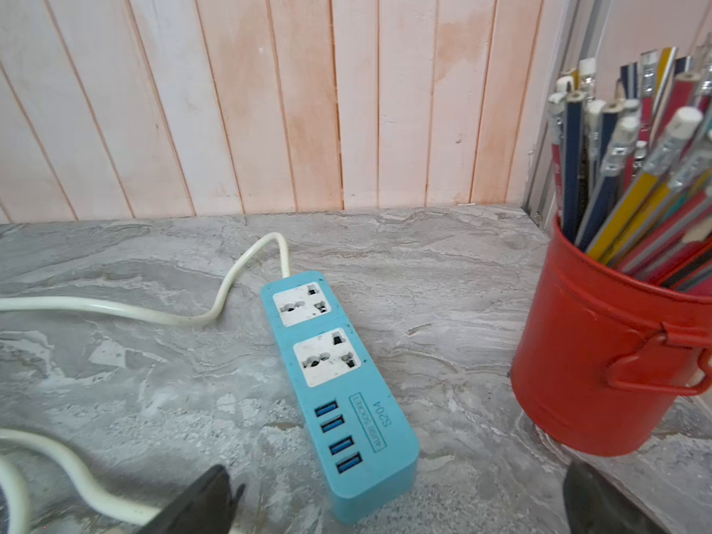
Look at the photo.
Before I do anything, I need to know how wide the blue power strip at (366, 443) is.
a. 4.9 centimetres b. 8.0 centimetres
a.

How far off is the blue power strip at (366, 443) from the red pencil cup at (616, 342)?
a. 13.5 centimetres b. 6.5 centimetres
a.

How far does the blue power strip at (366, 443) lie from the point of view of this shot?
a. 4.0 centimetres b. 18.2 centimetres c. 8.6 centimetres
b.

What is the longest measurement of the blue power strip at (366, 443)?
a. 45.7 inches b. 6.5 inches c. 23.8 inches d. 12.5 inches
b.

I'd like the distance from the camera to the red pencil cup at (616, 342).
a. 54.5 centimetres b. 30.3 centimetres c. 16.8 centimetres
c.

